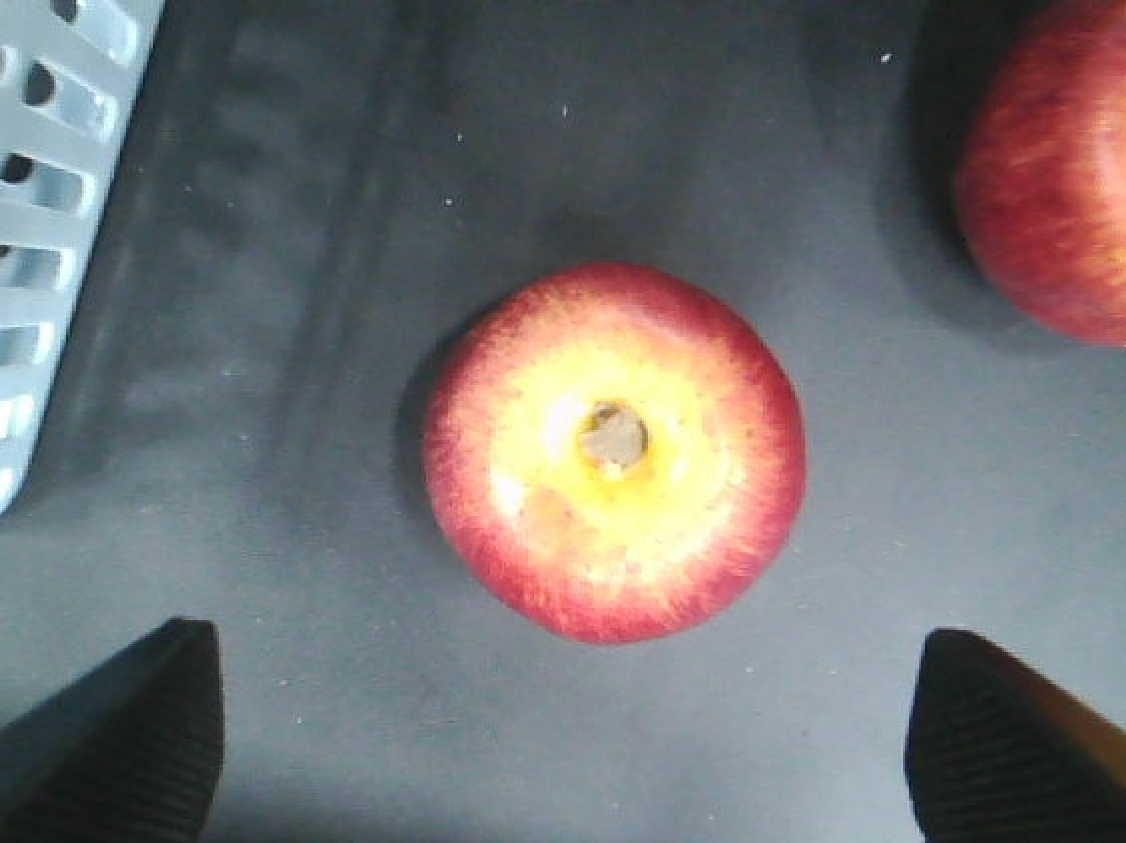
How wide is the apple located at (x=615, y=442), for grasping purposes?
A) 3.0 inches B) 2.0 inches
A
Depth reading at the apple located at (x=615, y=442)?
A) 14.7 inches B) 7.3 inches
B
